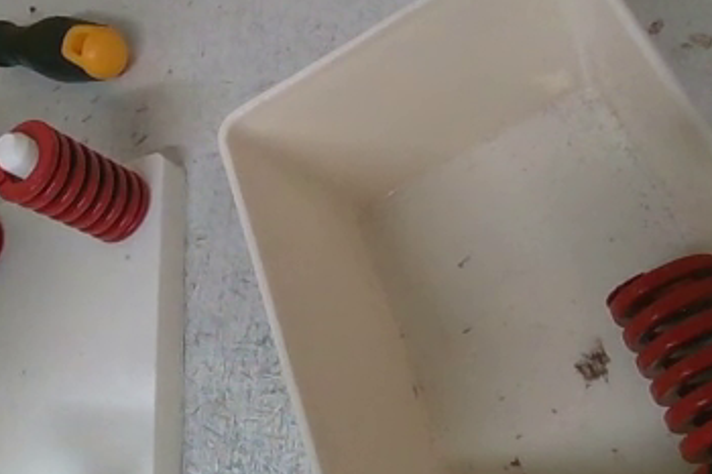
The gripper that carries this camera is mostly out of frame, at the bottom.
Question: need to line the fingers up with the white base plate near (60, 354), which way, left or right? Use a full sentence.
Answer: The lateral correction needed for the white base plate near (60, 354) is to the left.

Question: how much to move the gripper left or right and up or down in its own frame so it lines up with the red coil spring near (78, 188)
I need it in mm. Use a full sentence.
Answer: The alignment correction needed for the red coil spring near (78, 188) in the tool frame is 85 millimeters to the left and 48 millimeters down.

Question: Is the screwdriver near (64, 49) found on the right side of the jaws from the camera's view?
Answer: no

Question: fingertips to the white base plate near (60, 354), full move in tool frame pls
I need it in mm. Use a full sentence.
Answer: In gripper coordinates, the offset from the fingertips to the white base plate near (60, 354) is 99 millimeters to the left, 116 millimeters down and 170 millimeters forward.

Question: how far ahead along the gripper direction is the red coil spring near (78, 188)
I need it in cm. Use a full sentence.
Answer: The forward distance from the fingertips along the tool axis to the red coil spring near (78, 188) is 17.7 centimeters.

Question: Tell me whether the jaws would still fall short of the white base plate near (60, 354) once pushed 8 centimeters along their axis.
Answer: yes

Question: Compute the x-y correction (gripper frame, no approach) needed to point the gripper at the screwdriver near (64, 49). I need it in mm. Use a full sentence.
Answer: The sideways and vertical offset from the gripper's axis to the screwdriver near (64, 49) is 113 millimeters to the left and 24 millimeters down.

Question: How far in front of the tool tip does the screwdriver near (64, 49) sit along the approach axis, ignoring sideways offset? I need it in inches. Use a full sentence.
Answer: Along the tool axis, the screwdriver near (64, 49) sits beyond the tool tip by 10.4 inches.

